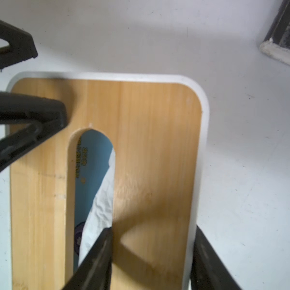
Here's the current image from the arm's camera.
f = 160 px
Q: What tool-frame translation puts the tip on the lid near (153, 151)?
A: Should be 2 mm to the right, 48 mm up and 9 mm forward.
